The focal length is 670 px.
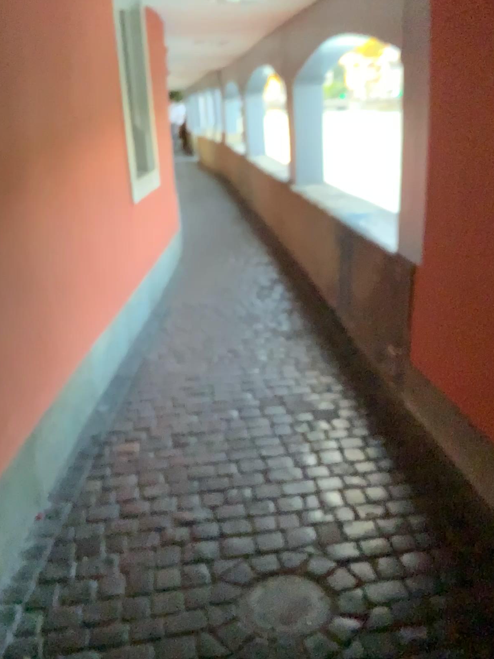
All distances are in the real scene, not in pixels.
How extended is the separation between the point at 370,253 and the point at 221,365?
38.4 inches

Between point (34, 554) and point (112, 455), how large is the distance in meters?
0.64

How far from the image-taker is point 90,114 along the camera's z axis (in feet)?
10.2

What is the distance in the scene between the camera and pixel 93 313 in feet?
10.3

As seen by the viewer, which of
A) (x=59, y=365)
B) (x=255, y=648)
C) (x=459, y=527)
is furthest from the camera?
(x=59, y=365)

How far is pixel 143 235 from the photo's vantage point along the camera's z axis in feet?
13.6

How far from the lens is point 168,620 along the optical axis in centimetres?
182

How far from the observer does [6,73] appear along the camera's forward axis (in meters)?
2.18

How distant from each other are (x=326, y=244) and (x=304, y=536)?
2.63m

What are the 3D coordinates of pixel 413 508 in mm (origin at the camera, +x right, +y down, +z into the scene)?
(559, 602, 2230)

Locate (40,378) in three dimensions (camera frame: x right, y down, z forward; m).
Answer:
(-0.73, 0.17, 2.38)

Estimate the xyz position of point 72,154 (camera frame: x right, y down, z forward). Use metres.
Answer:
(-0.74, -0.74, 2.83)

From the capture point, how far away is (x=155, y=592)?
1935mm

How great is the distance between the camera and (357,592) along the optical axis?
6.17 feet

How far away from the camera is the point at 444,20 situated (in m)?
2.34

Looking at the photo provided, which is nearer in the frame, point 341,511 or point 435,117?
point 341,511

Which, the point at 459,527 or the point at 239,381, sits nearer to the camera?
the point at 459,527

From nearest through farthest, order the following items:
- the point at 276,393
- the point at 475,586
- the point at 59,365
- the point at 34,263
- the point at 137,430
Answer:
the point at 475,586 → the point at 34,263 → the point at 59,365 → the point at 137,430 → the point at 276,393

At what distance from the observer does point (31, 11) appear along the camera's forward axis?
2.51m

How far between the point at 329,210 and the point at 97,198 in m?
1.83

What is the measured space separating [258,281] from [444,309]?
7.26 ft

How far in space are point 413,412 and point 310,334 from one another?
114 centimetres
